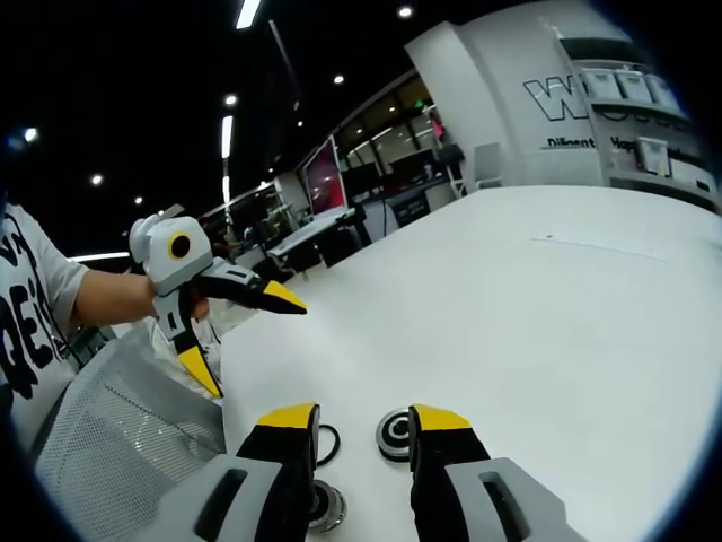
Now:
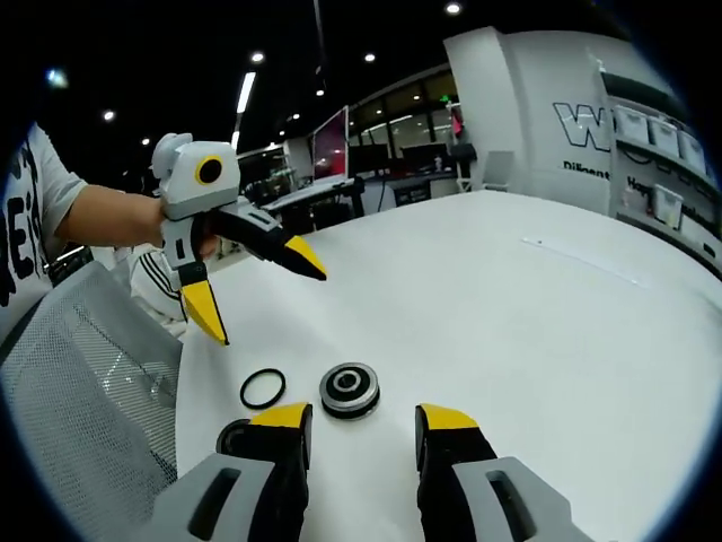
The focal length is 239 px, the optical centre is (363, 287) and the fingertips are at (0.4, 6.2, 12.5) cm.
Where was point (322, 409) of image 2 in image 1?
[379, 454]
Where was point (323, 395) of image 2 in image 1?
[379, 442]
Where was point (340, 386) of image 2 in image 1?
[395, 434]
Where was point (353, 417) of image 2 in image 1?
[407, 460]
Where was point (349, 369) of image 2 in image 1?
[400, 416]
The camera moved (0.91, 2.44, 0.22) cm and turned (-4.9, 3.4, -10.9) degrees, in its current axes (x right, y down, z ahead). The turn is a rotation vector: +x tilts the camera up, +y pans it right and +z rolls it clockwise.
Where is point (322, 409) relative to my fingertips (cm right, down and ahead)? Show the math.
In image 1: (379, 454)
Lens distortion: too large to triangulate
Estimated depth ~ 16.0 cm
Right of the camera ~ -3.1 cm
Down from the camera ~ 9.1 cm
Offset = (right, down, depth) - fingertips = (-3.1, 9.1, 16.0) - (0.4, 6.2, 12.5) = (-3.5, 2.9, 3.5) cm
Between the fingers? no
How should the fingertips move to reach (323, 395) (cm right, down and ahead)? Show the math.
In image 1: (379, 442)
Lens distortion: too large to triangulate
Estimated depth ~ 15.2 cm
Right of the camera ~ -2.8 cm
Down from the camera ~ 7.5 cm
Offset = (right, down, depth) - fingertips = (-2.8, 7.5, 15.2) - (0.4, 6.2, 12.5) = (-3.2, 1.3, 2.7) cm
Between the fingers? no
